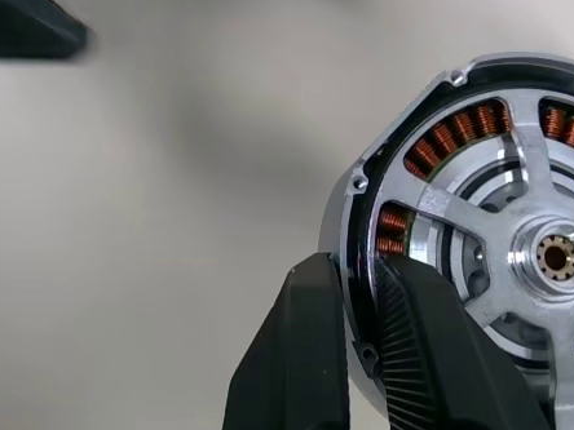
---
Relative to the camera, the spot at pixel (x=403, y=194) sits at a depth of 10 centimetres.
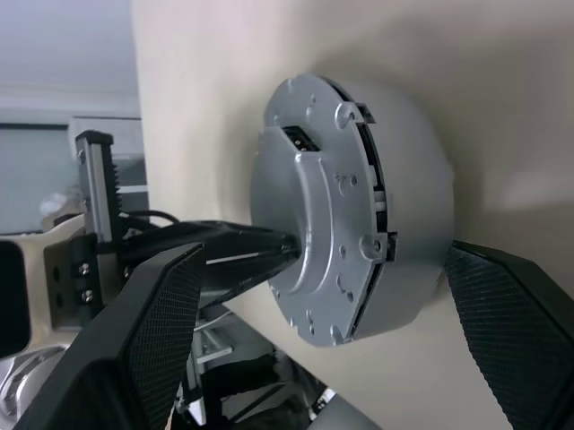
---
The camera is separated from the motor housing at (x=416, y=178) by 9 centimetres.
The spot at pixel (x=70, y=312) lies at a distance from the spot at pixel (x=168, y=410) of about 8 centimetres.
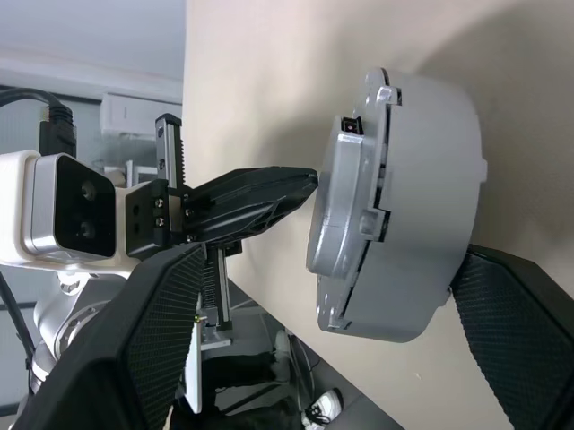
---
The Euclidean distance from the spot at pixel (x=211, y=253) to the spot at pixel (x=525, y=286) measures 14 centimetres.
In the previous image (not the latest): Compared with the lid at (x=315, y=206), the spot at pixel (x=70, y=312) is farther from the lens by 3 centimetres.
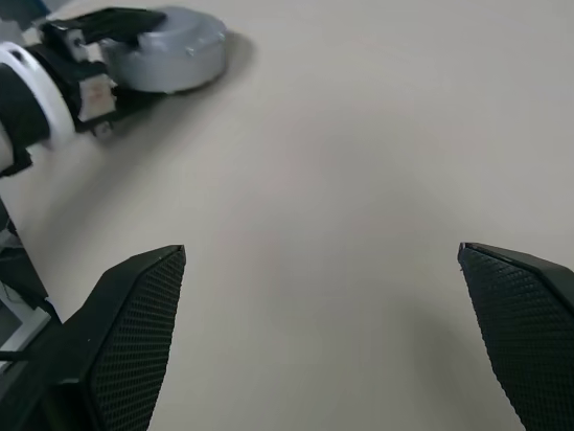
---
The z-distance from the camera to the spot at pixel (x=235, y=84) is 28 centimetres.
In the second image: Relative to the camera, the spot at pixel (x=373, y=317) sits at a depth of 9 centimetres.
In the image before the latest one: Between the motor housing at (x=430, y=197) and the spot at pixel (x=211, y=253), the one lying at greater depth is the spot at pixel (x=211, y=253).
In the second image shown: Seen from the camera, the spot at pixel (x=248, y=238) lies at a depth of 12 centimetres.
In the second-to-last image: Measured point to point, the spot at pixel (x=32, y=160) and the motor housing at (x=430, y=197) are 13 centimetres apart.
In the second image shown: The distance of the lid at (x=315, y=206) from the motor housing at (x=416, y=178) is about 3 centimetres.
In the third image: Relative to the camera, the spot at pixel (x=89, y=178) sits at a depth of 15 centimetres.
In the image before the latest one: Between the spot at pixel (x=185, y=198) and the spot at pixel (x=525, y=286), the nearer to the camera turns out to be the spot at pixel (x=525, y=286).
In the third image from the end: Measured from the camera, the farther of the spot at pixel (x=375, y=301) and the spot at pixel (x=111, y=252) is the spot at pixel (x=111, y=252).
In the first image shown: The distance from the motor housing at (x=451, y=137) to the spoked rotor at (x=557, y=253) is 3 centimetres.
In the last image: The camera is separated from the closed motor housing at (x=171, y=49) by 26 centimetres.
